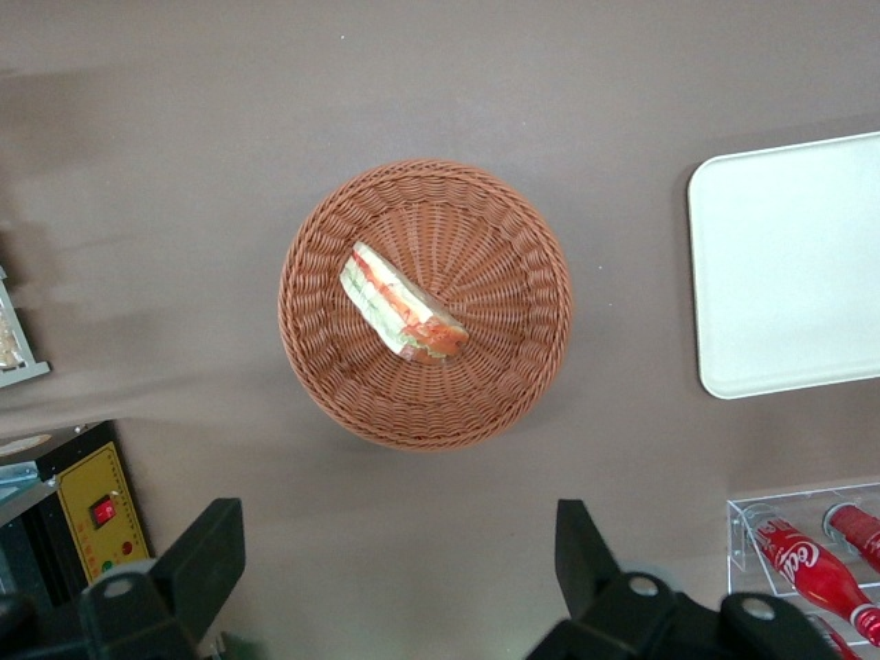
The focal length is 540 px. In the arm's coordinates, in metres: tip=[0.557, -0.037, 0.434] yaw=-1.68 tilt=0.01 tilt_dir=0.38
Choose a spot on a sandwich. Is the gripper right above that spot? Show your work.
Sandwich: pixel (400, 304)
Going straight down, the gripper lands at: (430, 339)
Gap right in the image ≈ -0.026 m
Gap up in the image ≈ 0.032 m
Image right, in the arm's axes = (cos(yaw), sin(yaw)) = (cos(-1.68), sin(-1.68)) = (-0.109, -0.994)
Image up, in the arm's axes = (-sin(yaw), cos(yaw)) = (0.994, -0.109)
Move = gap right * image right + gap up * image up = -0.026 * (-0.109, -0.994) + 0.032 * (0.994, -0.109) = (0.035, 0.022) m
Target = tip + move = (0.557, -0.037) + (0.035, 0.022) = (0.592, -0.015) m
Distance to move = sqrt(0.035^2 + 0.022^2) = 0.041 m
Lined up (within 0.02 m)? 0.041 >= 0.02, so no
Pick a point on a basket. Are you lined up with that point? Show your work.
Basket: pixel (481, 233)
Going straight down, the gripper lands at: (430, 339)
Gap right in the image ≈ 0.054 m
Gap up in the image ≈ 0.098 m
Image right, in the arm's axes = (cos(yaw), sin(yaw)) = (cos(-1.68), sin(-1.68)) = (-0.109, -0.994)
Image up, in the arm's axes = (-sin(yaw), cos(yaw)) = (0.994, -0.109)
Move = gap right * image right + gap up * image up = 0.054 * (-0.109, -0.994) + 0.098 * (0.994, -0.109) = (0.092, -0.064) m
Target = tip + move = (0.557, -0.037) + (0.092, -0.064) = (0.649, -0.101) m
Distance to move = sqrt(0.092^2 + (-0.064)^2) = 0.112 m
Lined up (within 0.02 m)? 0.112 >= 0.02, so no
